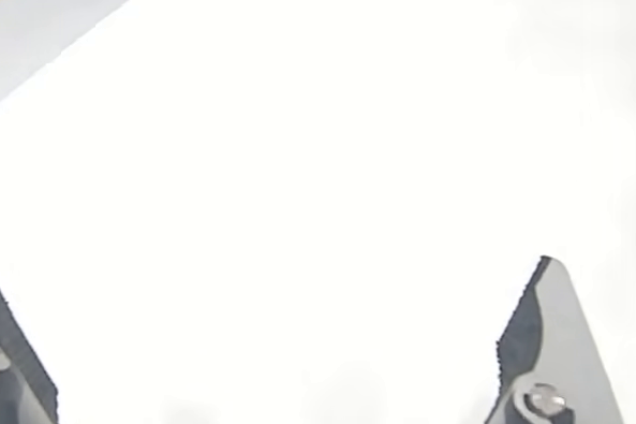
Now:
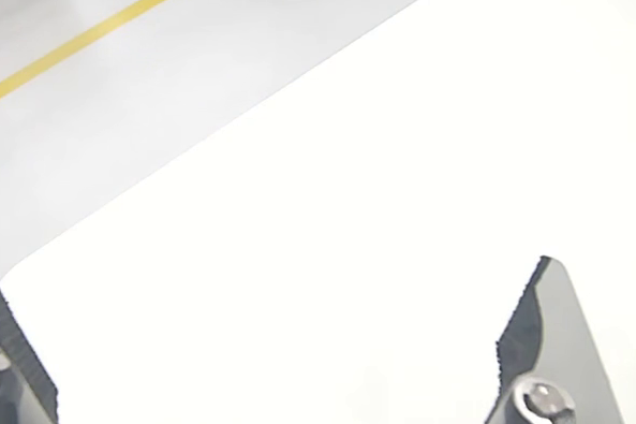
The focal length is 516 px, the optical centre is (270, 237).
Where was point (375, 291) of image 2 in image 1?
[70, 343]
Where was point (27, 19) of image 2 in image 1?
out of view
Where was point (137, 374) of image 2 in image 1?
out of view
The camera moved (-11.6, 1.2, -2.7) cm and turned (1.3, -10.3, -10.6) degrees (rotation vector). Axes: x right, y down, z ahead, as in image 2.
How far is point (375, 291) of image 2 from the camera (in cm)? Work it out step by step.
In image 1: (70, 343)
Lens distortion: small
With the camera's turn undone = (70, 343) rotated by (-1.3, 10.3, 10.6) degrees = (154, 321)
Parallax in x = 154 − 375 = -221 px
Pixels from centre = 154 − 270 = -116 px
Depth = (focal length × move right − pixels from centre × move ahead) ÷ parallax = (516 × (-11.6) − (-116) × (-2.7)) ÷ (-221) = (-5985.6 − 313.2) ÷ (-221) = -6298.8 ÷ (-221) = 28.5 cm
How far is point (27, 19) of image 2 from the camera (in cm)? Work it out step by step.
In image 1: out of view, so can't triangulate
Depth by eye ≈ 188.9 cm
